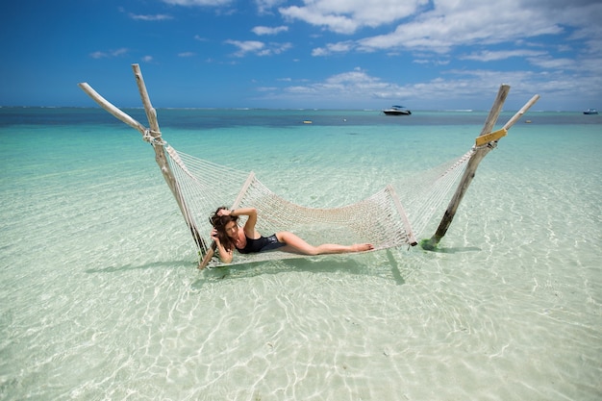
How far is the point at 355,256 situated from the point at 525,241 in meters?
2.47

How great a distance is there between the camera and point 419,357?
2.34 meters

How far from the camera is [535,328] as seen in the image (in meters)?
2.59

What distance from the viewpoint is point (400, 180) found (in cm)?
779

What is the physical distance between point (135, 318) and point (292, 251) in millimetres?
1714

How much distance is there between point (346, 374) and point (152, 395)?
1.41 m

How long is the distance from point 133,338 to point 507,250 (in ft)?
14.6

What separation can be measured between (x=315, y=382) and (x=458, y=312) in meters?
1.55

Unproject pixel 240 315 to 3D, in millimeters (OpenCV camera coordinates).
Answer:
(-577, 1107, 2820)

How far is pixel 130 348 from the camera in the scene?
2477 mm

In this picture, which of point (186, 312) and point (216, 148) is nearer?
point (186, 312)

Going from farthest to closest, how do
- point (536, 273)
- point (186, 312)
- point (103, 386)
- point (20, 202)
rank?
1. point (20, 202)
2. point (536, 273)
3. point (186, 312)
4. point (103, 386)

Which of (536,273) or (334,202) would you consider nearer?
(536,273)

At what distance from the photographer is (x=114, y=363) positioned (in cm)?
234

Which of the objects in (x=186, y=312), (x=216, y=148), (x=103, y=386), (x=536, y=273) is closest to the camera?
(x=103, y=386)

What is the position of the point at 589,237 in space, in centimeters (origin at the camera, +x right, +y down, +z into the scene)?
(412, 52, 421)

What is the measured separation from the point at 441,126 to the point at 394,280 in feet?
95.8

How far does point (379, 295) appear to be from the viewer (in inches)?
121

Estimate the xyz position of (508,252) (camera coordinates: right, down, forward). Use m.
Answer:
(2.72, 0.68, 3.86)

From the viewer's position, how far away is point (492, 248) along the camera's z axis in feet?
13.0

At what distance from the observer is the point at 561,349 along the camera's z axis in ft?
7.80

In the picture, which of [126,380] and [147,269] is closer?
[126,380]

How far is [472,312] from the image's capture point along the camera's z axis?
280 cm
